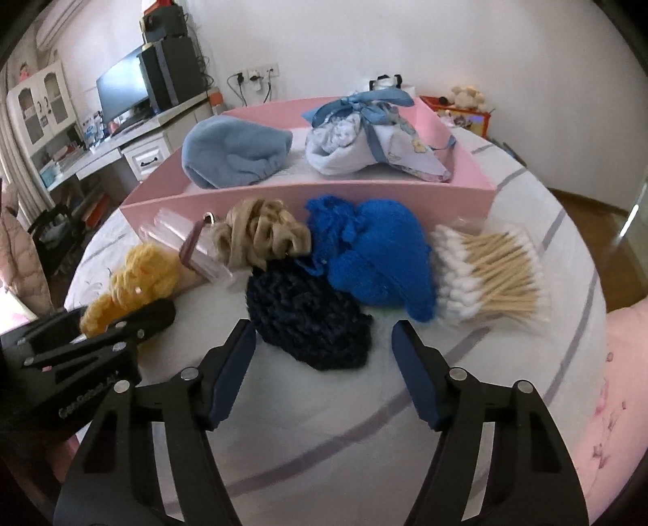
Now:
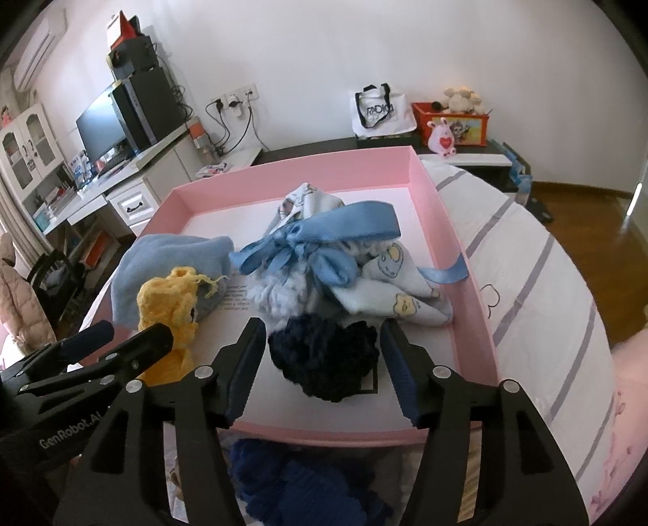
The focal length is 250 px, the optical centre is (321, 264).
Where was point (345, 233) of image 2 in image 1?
[383, 96]
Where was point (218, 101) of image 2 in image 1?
[239, 75]
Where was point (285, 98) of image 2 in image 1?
[304, 78]
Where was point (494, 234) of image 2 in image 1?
[476, 154]
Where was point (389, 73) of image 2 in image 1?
[403, 66]
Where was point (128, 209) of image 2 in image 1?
[142, 164]
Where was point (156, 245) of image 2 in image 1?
[232, 119]
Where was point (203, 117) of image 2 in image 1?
[223, 88]
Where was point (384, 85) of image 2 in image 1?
[397, 76]
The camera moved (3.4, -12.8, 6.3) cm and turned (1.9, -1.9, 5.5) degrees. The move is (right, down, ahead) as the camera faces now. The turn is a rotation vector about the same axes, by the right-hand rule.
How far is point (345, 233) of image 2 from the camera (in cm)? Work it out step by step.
Match in image 1: (383, 96)
Lens distortion: too large to triangulate
Depth by eye ≈ 11.4 cm
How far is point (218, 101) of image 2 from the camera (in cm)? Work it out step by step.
Match in image 1: (239, 75)
Lens distortion: too large to triangulate
Depth by eye ≈ 116.1 cm
